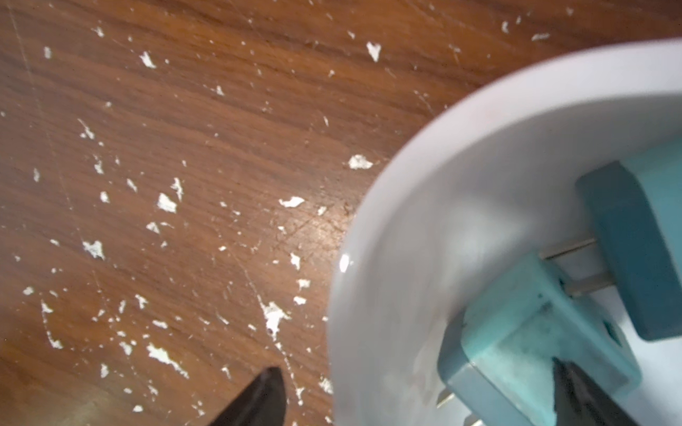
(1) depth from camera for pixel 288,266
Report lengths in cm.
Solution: 15.9 cm
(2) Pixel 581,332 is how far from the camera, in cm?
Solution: 8.9 cm
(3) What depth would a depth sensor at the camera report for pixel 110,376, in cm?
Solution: 24.2 cm
